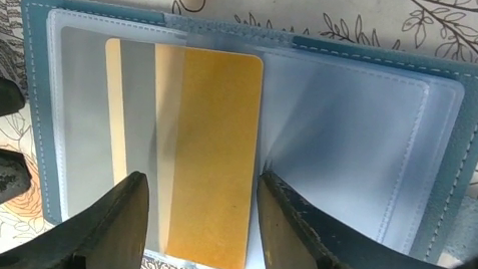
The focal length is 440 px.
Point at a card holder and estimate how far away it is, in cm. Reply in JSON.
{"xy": [373, 123], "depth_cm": 13.1}
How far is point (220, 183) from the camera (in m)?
0.156
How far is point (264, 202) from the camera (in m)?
0.134
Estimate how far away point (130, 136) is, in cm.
16.3
